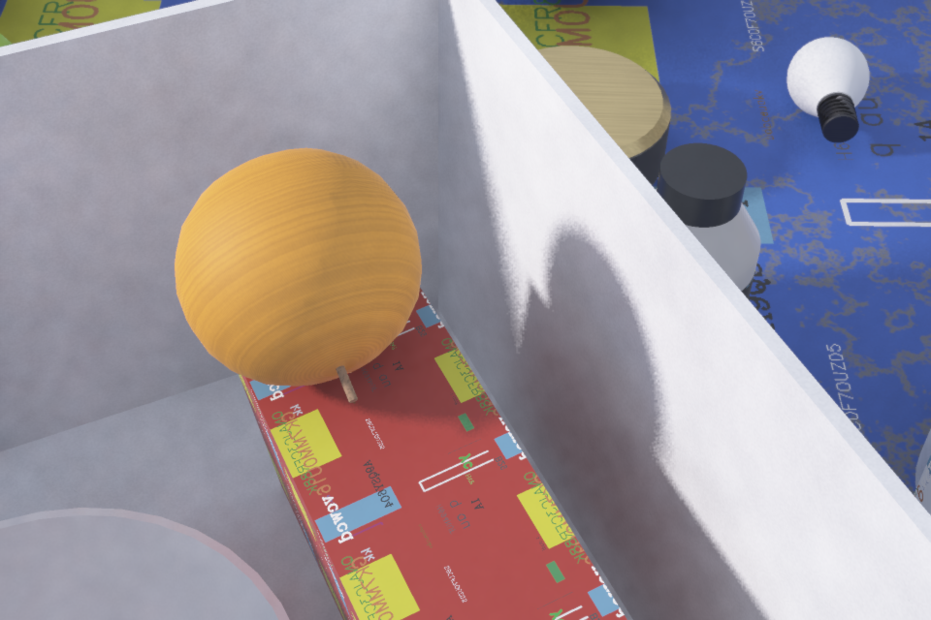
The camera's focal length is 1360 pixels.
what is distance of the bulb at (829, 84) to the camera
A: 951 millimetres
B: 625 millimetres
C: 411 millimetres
B

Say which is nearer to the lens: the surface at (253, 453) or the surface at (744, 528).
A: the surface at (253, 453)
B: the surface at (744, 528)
B

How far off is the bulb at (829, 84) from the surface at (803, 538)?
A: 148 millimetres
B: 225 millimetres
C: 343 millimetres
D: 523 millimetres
C

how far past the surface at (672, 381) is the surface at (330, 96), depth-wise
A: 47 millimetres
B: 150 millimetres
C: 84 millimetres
C

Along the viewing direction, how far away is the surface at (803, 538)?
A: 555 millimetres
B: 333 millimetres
B

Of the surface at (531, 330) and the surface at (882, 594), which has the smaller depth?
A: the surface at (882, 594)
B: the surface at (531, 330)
A

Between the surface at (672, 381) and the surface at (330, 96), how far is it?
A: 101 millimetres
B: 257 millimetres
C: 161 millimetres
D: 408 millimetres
C

